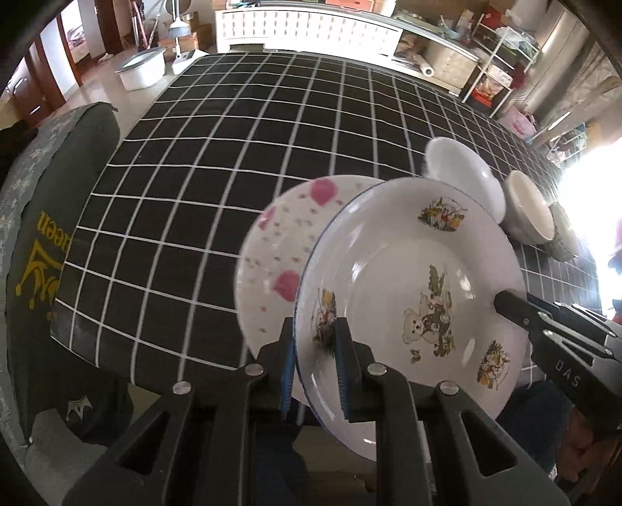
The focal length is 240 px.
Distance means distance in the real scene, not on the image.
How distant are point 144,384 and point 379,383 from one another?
204 mm

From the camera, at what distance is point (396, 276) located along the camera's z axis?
146 mm

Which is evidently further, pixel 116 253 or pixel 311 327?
pixel 116 253

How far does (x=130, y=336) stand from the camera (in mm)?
162

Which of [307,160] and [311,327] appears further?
[307,160]

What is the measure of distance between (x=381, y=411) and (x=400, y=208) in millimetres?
118

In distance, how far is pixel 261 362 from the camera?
84 millimetres

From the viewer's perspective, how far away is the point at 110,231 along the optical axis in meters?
0.19

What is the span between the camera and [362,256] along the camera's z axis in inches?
5.52

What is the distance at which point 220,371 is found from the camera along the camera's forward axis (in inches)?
6.60

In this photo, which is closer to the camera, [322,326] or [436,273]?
[322,326]

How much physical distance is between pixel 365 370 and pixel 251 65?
1.609 ft

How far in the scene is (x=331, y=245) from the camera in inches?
4.66

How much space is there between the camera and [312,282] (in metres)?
0.11

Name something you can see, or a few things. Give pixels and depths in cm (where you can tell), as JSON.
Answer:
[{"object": "white tub", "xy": [141, 70]}, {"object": "black checked tablecloth", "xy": [218, 164], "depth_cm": 23.4}]

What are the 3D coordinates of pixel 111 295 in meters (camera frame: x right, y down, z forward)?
(-0.202, 0.035, 0.170)

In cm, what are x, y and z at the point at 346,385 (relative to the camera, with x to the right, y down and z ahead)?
(1.1, 4.2, 7.2)

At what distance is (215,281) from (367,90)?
0.38m
